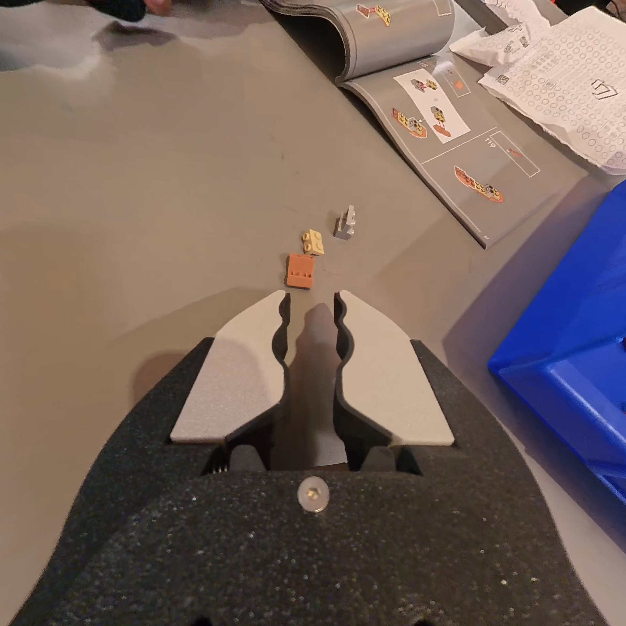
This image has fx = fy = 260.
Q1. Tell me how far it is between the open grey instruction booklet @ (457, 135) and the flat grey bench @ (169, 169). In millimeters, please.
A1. Around 245 mm

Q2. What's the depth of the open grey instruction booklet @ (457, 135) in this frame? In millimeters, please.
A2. Around 239 mm

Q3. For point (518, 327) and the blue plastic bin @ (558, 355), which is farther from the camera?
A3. Point (518, 327)

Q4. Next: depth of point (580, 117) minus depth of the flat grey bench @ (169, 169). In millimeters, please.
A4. Around 83 mm

